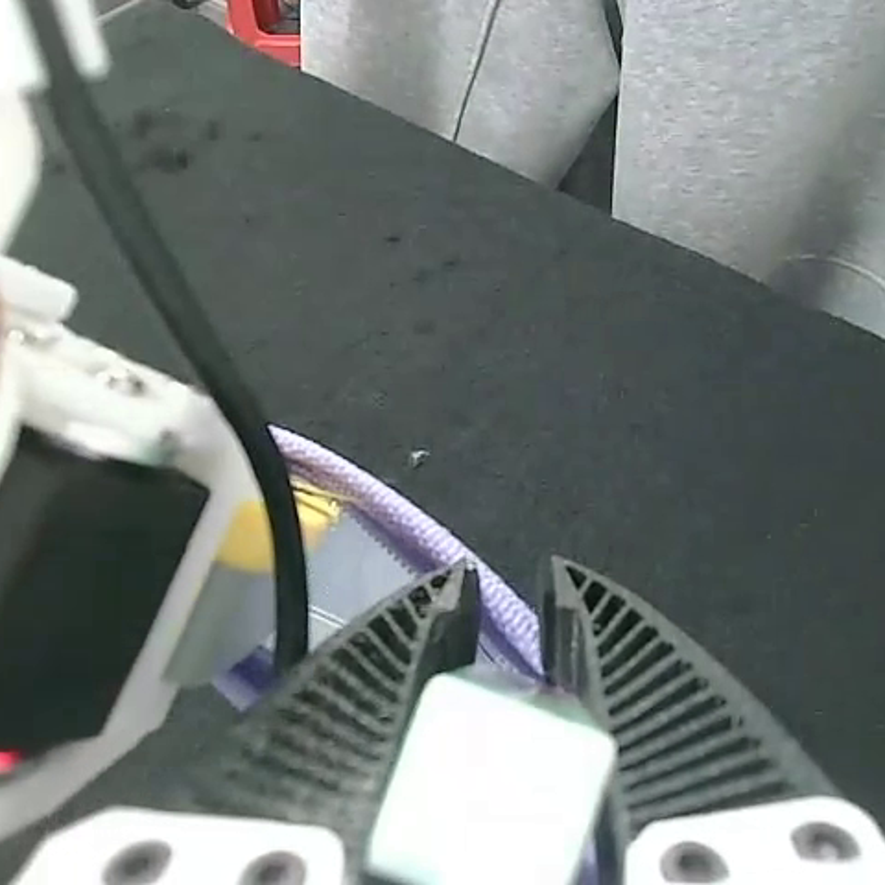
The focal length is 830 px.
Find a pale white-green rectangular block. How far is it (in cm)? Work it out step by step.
Location: (483, 775)
Edges: (399, 758), (593, 829)
Apparent span = √((593 − 399)² + (829 − 758)²) = 207 px
True span ≈ 2.0 cm
Distance = focal length × true span ÷ apparent span = 830 × 2.0 ÷ 207 = 8.0 cm
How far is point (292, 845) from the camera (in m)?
0.073
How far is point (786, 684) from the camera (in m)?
0.316
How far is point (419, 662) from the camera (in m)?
0.102
